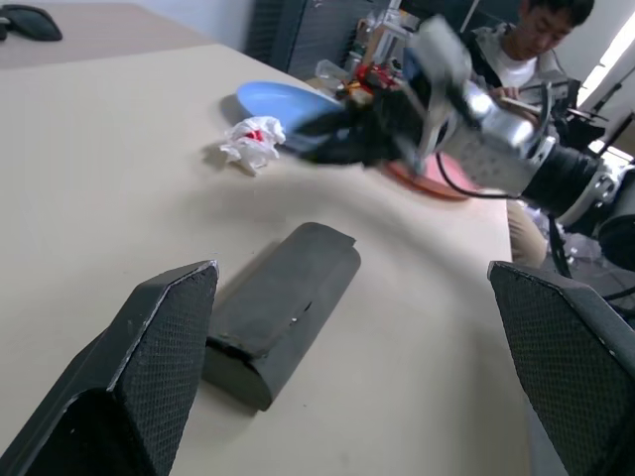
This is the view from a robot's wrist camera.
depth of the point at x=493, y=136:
335 mm
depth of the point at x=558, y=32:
1038 mm
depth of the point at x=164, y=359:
71 mm
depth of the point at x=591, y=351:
65 mm
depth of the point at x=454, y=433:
251 mm
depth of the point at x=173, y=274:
85 mm
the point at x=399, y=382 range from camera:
269 mm
